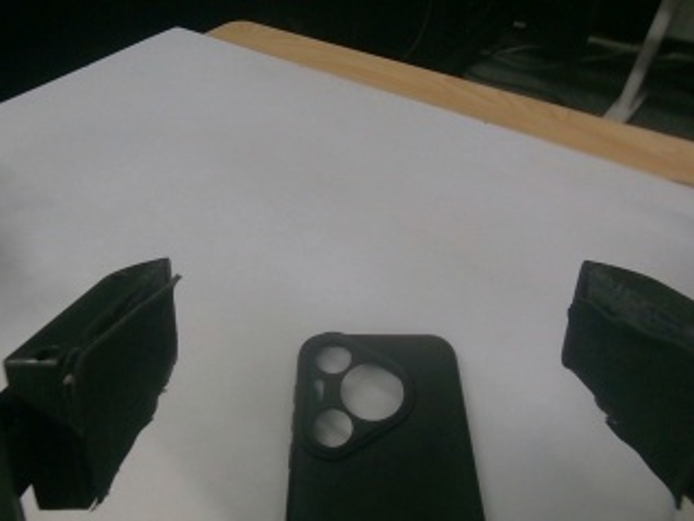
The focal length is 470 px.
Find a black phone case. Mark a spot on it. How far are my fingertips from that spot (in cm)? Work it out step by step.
Where the fingertips would meet: pixel (359, 287), depth ≈ 11.2 cm
Black phone case: pixel (397, 476), depth ≈ 19.0 cm
Forward = object depth − fingertip depth = 19.0 − 11.2 = 7.8 cm
Right of the fingertips ≈ 2.2 cm
Down from the fingertips ≈ 8.1 cm
Straight-line distance = √(forward² + right² + down²) = √(7.8² + 2.2² + 8.1²) = 11.5 cm
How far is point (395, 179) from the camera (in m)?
0.342
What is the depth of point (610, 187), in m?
0.322
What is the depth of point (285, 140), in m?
0.386
